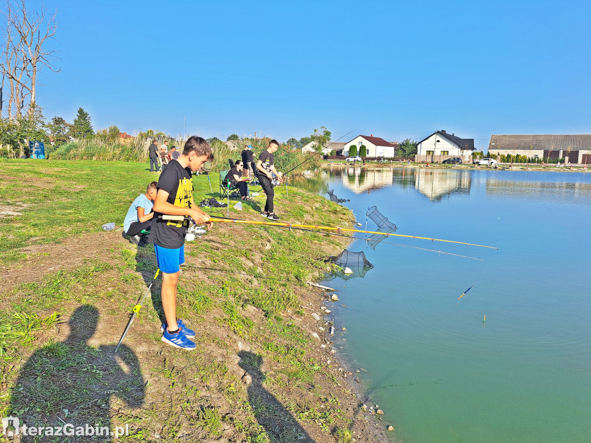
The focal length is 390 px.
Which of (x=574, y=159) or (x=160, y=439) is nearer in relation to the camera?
(x=160, y=439)

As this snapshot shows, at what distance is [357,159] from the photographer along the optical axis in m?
74.4

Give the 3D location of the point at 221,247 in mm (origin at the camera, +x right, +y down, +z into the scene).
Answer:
(-1393, 484, 7397)

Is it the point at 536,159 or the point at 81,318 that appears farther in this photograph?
the point at 536,159

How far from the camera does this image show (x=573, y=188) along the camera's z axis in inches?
1251

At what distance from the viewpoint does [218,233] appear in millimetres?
8053

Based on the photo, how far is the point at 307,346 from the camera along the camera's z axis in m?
5.55

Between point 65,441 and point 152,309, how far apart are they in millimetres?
1903

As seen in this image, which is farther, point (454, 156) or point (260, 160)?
point (454, 156)

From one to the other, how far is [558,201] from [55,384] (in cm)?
2755

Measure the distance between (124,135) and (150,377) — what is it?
28.8m

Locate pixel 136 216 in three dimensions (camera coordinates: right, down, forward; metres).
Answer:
(-2.64, -0.09, 6.50)

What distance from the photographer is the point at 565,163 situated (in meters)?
72.9

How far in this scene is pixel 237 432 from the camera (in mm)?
3382

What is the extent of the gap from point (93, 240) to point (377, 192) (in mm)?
22293

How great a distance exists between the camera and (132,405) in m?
3.14

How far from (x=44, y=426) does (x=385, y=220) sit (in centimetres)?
1270

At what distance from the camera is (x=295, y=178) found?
33.1 m

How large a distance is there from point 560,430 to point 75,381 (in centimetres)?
506

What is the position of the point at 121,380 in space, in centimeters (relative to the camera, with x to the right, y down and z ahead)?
(-148, 135, 334)

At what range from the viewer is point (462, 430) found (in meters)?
4.39

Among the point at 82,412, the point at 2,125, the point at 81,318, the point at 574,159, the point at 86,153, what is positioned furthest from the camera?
the point at 574,159

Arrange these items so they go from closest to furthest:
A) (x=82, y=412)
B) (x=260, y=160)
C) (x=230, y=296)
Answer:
1. (x=82, y=412)
2. (x=230, y=296)
3. (x=260, y=160)
